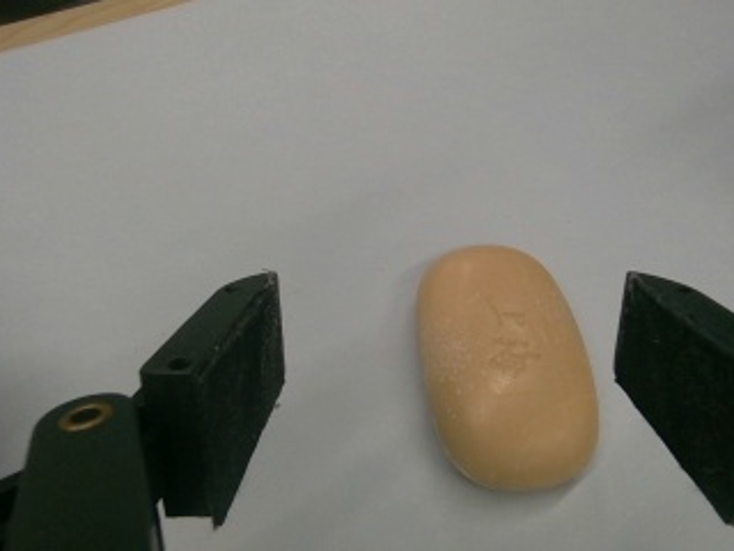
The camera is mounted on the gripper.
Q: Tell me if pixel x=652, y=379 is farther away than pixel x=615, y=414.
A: No
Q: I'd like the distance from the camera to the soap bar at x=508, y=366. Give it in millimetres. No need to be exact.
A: 156 mm
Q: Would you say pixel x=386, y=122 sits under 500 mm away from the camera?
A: Yes
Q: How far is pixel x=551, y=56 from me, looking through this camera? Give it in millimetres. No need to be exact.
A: 304 mm
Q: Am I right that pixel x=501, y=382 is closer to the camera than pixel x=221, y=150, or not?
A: Yes
